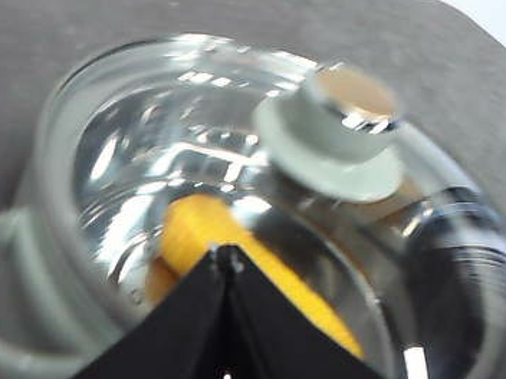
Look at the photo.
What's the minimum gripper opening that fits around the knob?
The width across the knob works out to 56 mm.
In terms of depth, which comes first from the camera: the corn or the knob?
Between the knob and the corn, the nearer to the camera turns out to be the knob.
